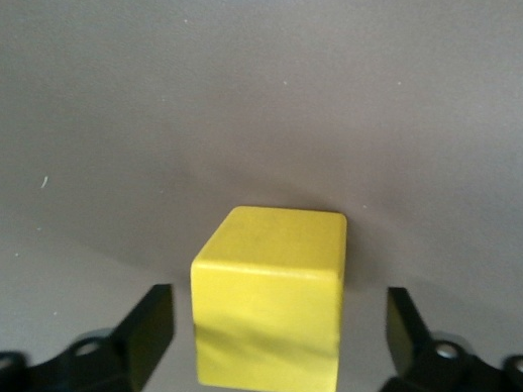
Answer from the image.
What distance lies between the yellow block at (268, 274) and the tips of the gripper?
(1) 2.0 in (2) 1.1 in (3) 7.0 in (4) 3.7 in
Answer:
1
